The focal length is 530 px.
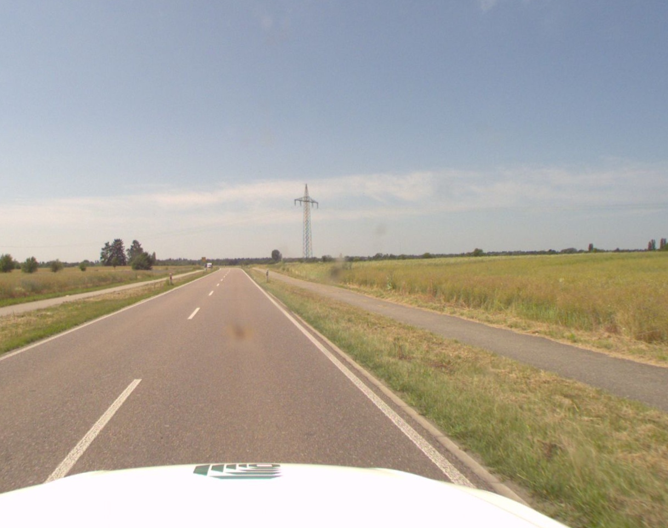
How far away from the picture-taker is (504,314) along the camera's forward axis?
18.6m

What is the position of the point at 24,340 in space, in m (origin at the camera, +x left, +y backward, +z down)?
(6.46, -10.06, 1.58)

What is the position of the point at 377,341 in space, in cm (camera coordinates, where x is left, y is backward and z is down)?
(-67, -976, 136)

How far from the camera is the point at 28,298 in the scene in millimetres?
25915

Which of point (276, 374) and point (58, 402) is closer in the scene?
point (58, 402)

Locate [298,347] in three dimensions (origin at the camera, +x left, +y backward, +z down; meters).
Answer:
(0.71, -9.68, 1.48)

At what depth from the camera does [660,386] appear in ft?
27.8

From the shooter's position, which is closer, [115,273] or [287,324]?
[287,324]

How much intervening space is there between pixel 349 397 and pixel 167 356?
3.72m

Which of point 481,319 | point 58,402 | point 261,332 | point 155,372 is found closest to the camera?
point 58,402

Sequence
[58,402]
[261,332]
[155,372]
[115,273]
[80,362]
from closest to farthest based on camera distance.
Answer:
[58,402], [155,372], [80,362], [261,332], [115,273]

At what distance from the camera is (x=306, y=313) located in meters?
15.6

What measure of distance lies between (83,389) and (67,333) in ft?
20.7

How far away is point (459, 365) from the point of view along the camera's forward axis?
331 inches

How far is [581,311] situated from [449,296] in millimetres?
8592

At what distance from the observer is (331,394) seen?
6.20 m

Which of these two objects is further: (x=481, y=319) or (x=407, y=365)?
(x=481, y=319)

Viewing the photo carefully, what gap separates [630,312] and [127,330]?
11.6m

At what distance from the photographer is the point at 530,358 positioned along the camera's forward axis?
1062cm

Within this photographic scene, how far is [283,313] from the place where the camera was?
636 inches

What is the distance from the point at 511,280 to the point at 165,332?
14292 millimetres

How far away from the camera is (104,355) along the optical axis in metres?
8.55

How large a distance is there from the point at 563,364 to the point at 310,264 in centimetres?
6259
